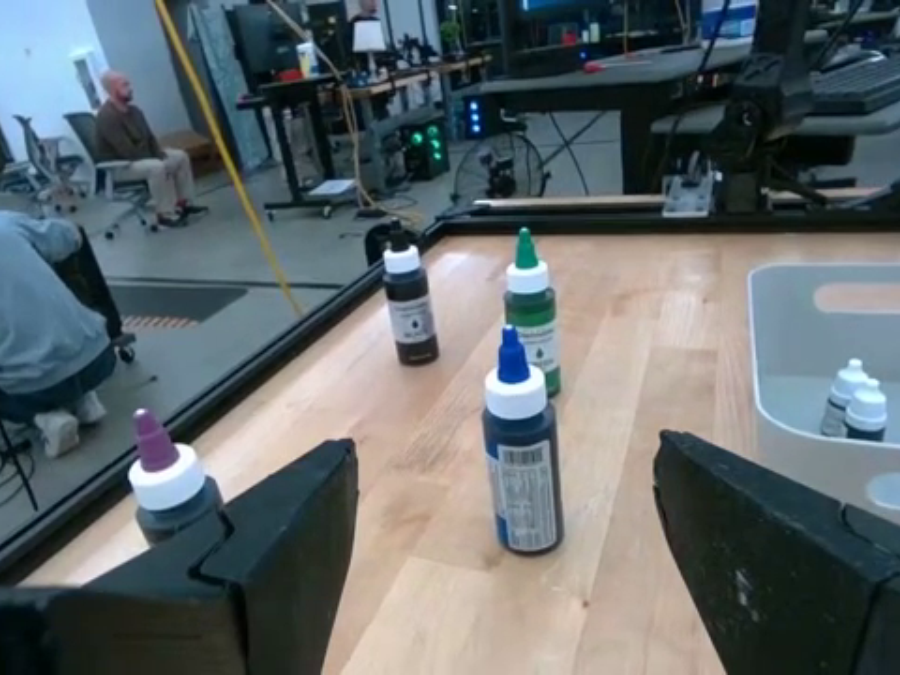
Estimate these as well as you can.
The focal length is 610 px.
<question>Would pushing the blue bottle near (518, 415) to the right, as seen from the camera, move it toward the purple-tipped bottle near (175, 490)?</question>
<answer>no</answer>
<question>Would moving the purple-tipped bottle near (175, 490) leftward in the camera view bring it horizontally closer to the blue bottle near (518, 415)?</question>
<answer>no</answer>
